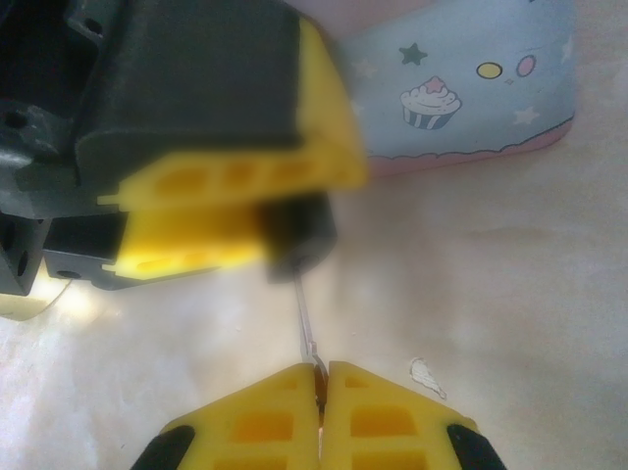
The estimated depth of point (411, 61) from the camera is 0.104 m.
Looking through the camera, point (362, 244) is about 0.137 m away.
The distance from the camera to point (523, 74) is 0.102 m.
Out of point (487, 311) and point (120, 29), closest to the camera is point (120, 29).
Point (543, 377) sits 0.091 m from the camera.
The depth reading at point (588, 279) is 0.096 m.
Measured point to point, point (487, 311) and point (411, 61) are 0.072 m apart.
